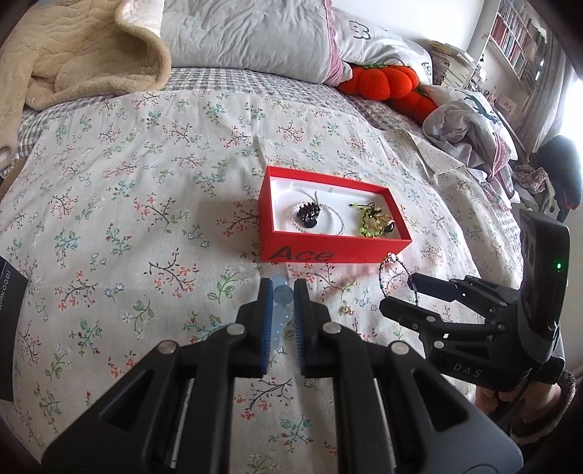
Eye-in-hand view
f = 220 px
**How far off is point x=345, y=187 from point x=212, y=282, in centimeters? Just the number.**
20.0

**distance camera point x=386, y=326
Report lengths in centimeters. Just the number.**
22.6

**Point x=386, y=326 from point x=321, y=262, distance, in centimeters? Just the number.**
11.3

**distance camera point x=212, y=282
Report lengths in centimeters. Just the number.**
21.5

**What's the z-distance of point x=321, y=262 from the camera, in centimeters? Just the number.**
25.8

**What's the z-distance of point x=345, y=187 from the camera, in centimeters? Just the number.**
28.4

